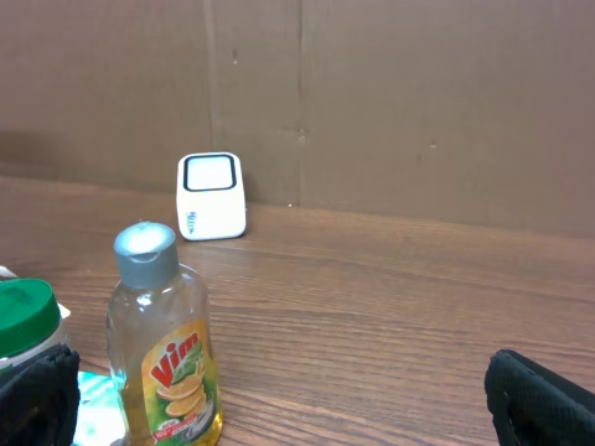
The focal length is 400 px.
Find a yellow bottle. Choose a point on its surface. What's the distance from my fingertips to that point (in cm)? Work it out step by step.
Where the fingertips would meet: pixel (293, 369), depth ≈ 9.5 cm
Yellow bottle: pixel (164, 366), depth ≈ 22.7 cm
Forward = object depth - fingertip depth = 22.7 - 9.5 = 13.2 cm
Right of the fingertips ≈ -7.3 cm
Down from the fingertips ≈ 4.7 cm
Distance = √(forward² + right² + down²) = √(13.2² + (-7.3)² + 4.7²) = 15.8 cm
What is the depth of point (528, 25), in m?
0.48
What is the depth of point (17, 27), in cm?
66.8
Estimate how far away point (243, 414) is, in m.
0.30
